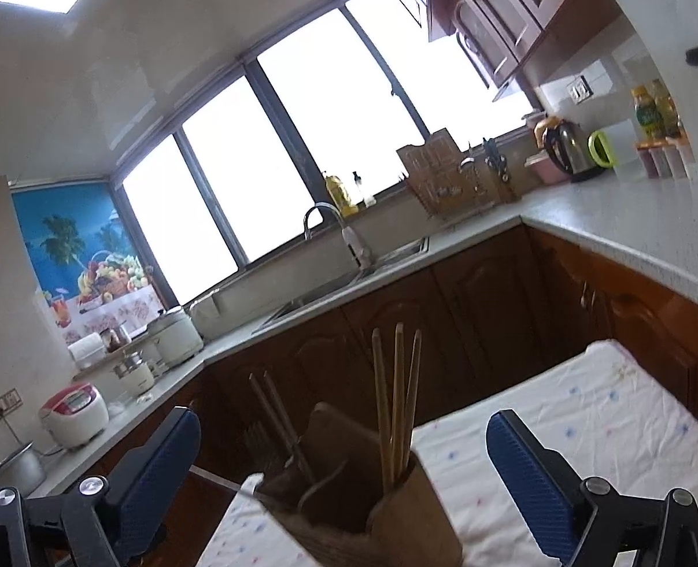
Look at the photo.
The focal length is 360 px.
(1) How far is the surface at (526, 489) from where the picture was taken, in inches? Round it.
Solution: Looks like 3 in.
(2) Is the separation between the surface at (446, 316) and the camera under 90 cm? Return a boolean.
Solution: False
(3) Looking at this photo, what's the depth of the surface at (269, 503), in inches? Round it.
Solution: 11 in or so.
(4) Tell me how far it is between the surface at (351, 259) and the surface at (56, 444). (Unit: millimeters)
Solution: About 1711 mm apart.
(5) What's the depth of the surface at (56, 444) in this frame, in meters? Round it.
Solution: Approximately 1.03 m.
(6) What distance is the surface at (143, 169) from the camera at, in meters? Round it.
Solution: Close to 2.18 m.
